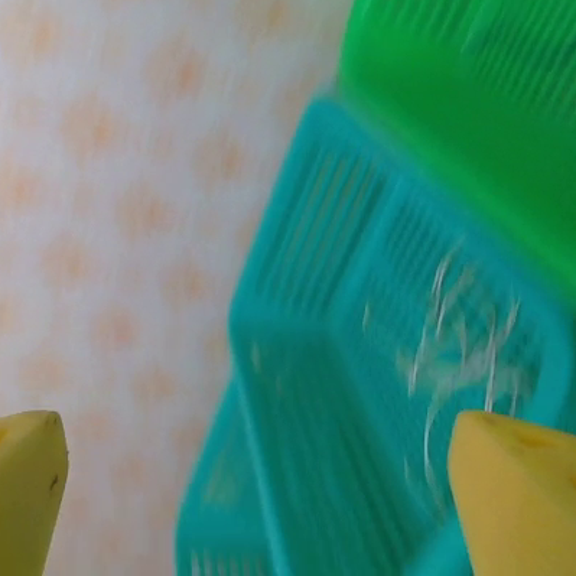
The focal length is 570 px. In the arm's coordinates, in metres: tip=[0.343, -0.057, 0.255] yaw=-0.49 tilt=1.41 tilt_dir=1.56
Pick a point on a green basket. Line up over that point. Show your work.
Green basket: at (510, 71)
Where the gripper would land: right of the image
Offset right in the image ≈ -0.100 m
Offset up in the image ≈ 0.299 m
Image right, in the arm's axes = (cos(yaw), sin(yaw)) = (cos(-0.49), sin(-0.49)) = (0.882, -0.471)
Image up, in the arm's axes = (-sin(yaw), cos(yaw)) = (0.471, 0.882)
Move = offset right × image right + offset up × image up = -0.100 × (0.882, -0.471) + 0.299 × (0.471, 0.882) = (0.053, 0.311) m
New position = tip + move = (0.343, -0.057) + (0.053, 0.311) = (0.396, 0.254) m
Distance to move = √(0.053² + 0.311²) = 0.315 m
Lined up before moving (within 0.02 m)? 0.315 ≥ 0.02, so no
